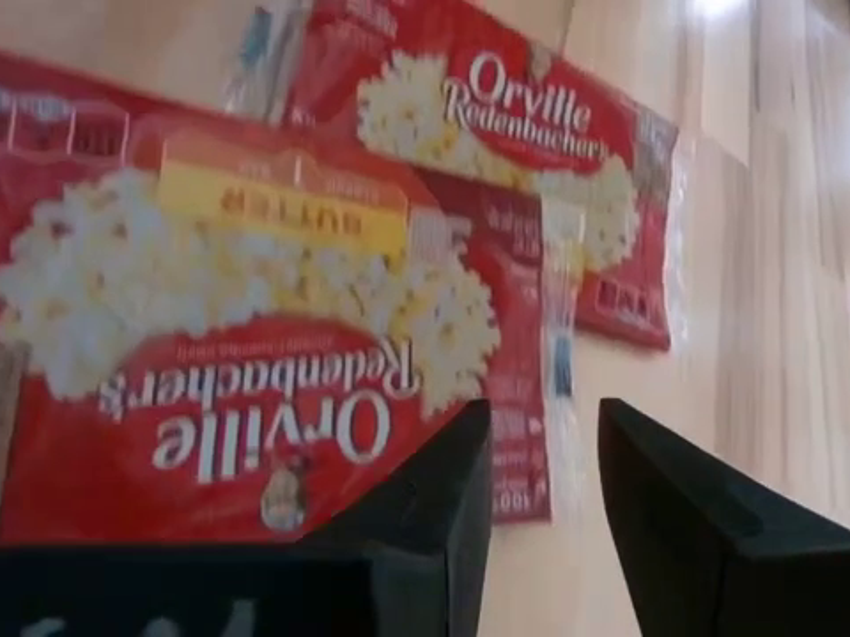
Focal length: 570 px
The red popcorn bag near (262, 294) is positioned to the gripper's left.
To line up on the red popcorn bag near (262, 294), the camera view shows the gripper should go up.
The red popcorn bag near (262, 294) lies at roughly 14 centimetres from the camera.
